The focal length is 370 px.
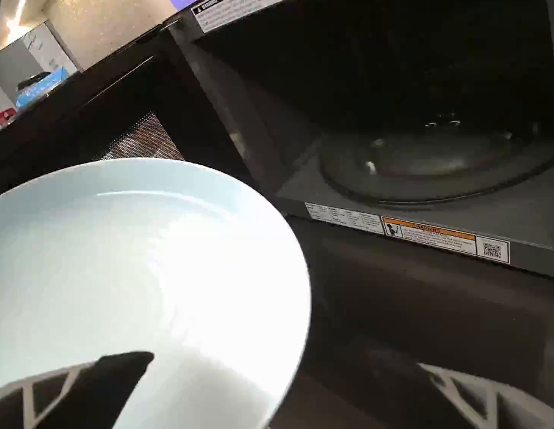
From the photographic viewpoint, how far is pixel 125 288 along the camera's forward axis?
16.4 cm

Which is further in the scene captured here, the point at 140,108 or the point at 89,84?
the point at 140,108

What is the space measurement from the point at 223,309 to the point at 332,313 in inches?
10.05

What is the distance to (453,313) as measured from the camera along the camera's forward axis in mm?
324

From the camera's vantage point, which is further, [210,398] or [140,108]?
[140,108]

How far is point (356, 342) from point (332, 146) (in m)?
0.298

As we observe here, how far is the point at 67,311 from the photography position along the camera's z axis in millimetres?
156

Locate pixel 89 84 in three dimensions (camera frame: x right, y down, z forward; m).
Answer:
(-0.180, -0.130, 0.347)

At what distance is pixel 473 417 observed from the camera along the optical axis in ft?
0.215

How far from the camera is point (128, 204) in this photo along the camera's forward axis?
183 millimetres

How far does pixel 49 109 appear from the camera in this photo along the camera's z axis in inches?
12.68

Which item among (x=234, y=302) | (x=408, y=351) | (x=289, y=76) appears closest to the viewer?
(x=234, y=302)

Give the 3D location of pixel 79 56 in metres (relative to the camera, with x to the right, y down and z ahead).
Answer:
(-0.904, -0.748, 1.634)

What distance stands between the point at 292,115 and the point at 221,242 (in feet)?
1.322

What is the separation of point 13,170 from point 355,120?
1.511 ft

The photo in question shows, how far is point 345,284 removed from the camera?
407 mm

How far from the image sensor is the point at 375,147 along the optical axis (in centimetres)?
49.4
